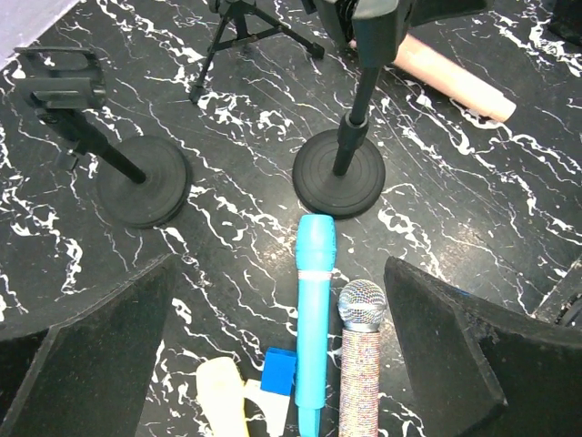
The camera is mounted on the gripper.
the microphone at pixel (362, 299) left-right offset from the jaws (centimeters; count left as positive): -8.0
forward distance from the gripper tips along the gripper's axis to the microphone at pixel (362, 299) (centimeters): 8.7
